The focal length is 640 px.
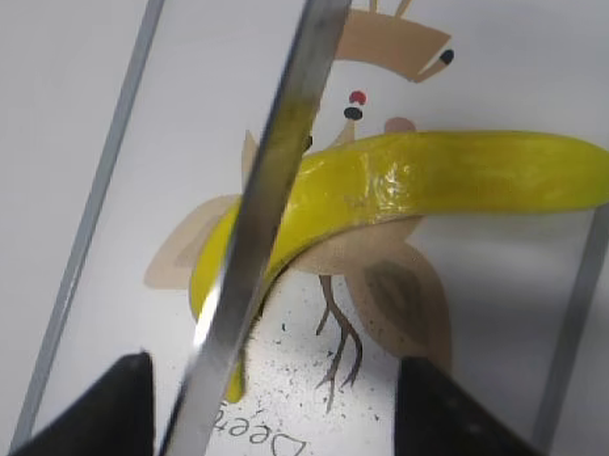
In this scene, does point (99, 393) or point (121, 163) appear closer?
point (99, 393)

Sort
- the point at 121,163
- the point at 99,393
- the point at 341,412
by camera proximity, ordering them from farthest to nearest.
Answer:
the point at 121,163, the point at 341,412, the point at 99,393

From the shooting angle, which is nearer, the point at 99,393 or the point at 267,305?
the point at 99,393

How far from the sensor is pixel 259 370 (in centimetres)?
26.9

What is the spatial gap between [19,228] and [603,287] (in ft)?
0.824

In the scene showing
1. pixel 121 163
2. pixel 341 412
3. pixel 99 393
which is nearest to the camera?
pixel 99 393

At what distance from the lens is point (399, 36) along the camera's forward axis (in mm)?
276

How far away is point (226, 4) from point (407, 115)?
0.094m

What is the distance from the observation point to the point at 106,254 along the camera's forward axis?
0.282 m

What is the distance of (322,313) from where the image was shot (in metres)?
0.268

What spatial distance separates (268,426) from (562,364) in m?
0.118

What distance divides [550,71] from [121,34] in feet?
0.611

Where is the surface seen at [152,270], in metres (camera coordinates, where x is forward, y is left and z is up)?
(0.279, 0.066, -0.019)

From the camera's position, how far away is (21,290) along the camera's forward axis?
11.37 inches

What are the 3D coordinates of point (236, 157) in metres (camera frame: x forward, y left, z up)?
(0.279, 0.029, 0.031)

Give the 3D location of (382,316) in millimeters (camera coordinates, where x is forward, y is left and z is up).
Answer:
(266, -32, -36)

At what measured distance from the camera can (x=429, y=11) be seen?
0.905ft

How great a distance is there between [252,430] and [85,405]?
0.598 feet

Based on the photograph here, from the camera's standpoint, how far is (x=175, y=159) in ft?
0.927

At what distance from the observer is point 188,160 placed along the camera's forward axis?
0.924ft

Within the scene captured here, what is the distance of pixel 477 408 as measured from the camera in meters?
0.100

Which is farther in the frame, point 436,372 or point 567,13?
point 567,13

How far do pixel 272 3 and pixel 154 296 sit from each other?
0.454ft
